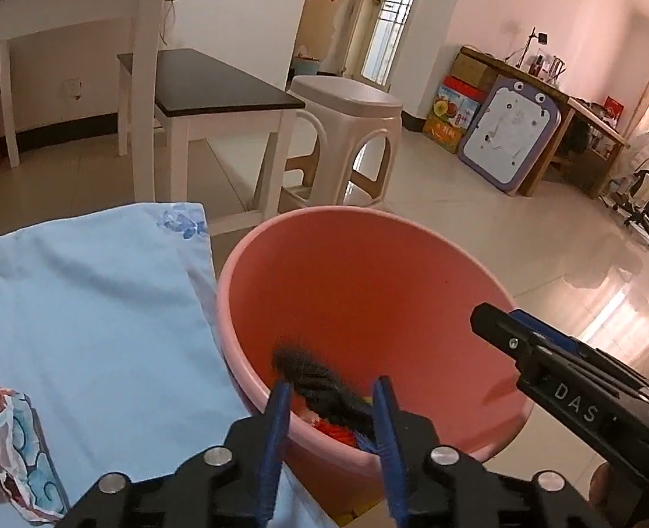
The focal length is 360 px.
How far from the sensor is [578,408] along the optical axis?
9.6 centimetres

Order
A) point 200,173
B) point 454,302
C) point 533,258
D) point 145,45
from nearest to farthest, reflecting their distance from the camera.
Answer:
point 454,302 → point 145,45 → point 200,173 → point 533,258

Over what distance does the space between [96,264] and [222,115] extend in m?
0.533

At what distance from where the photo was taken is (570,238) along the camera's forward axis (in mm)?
1893

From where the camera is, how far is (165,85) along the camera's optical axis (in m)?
0.724

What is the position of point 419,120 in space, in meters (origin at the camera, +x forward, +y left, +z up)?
(2.396, -0.678, 1.051)

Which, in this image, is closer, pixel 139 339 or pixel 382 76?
pixel 139 339

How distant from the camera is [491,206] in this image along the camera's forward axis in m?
1.806

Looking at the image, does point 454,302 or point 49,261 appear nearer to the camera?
point 49,261

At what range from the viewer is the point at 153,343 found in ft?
0.645

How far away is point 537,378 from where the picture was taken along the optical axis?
0.385ft

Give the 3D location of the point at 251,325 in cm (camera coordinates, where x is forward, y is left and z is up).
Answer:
(24.9, 5.2, -4.3)

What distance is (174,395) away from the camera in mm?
176

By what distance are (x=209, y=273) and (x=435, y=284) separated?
193 mm

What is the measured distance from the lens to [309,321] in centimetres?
32.3

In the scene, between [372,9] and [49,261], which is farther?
[372,9]

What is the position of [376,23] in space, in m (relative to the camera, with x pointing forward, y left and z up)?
(2.669, -0.452, 2.175)

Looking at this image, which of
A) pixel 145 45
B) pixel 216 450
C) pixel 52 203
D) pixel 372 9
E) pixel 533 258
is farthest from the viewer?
pixel 372 9

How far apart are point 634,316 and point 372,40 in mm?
2978

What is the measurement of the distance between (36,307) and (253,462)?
0.718 feet

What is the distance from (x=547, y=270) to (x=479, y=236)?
1.318 ft

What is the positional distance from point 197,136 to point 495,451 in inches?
27.95

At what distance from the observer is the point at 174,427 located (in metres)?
0.162
